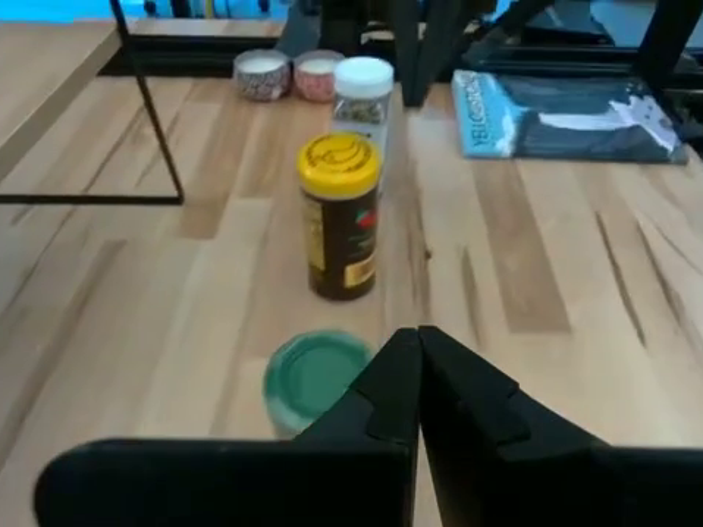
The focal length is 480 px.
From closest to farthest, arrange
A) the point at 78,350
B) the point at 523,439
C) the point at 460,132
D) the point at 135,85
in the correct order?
the point at 523,439
the point at 78,350
the point at 460,132
the point at 135,85

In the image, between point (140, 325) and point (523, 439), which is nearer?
point (523, 439)

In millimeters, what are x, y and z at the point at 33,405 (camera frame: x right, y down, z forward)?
(-193, 87, 287)

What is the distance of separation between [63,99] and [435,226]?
0.272m

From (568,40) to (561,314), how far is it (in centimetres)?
45.4

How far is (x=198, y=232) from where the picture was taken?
1.291 feet

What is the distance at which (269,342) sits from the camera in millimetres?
319

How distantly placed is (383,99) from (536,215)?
16.7 centimetres

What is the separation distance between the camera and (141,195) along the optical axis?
423mm

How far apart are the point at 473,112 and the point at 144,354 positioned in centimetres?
40.2

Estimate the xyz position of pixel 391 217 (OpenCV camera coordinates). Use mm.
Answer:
(34, -39, 405)

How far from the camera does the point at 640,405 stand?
286 mm

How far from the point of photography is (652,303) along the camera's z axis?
341 mm

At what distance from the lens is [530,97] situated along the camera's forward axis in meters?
0.534

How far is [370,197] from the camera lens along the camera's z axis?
280 millimetres

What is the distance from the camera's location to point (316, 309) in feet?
1.110

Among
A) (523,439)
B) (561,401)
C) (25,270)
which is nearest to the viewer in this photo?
(523,439)

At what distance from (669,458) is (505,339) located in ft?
0.986

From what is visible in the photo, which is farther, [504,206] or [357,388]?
[504,206]

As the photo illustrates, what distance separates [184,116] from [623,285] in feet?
1.505

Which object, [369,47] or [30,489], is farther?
[369,47]

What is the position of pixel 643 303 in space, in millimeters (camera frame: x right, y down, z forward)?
(214, 29, 341)

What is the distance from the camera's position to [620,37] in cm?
63.3
